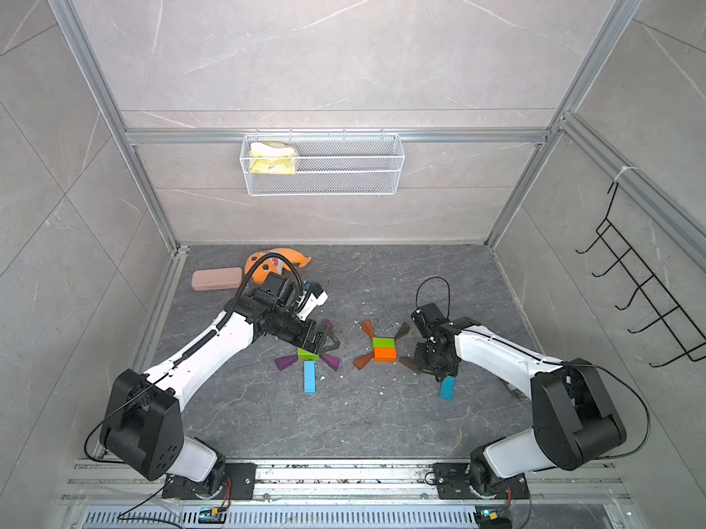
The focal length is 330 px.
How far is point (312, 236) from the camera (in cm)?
124.9
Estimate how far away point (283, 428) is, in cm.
82.8
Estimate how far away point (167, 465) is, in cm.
45.9
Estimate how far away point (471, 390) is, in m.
0.89
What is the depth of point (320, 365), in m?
0.93
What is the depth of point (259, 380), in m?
0.91
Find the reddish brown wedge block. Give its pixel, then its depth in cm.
(360, 362), 91.2 cm
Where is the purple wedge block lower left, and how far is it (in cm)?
(282, 362), 91.9 cm
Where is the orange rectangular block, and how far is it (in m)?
(381, 354), 0.917 m
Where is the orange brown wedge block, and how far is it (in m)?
(366, 326), 0.988 m
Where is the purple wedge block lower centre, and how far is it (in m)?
(334, 362), 0.920 m
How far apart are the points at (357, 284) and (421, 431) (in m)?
0.47
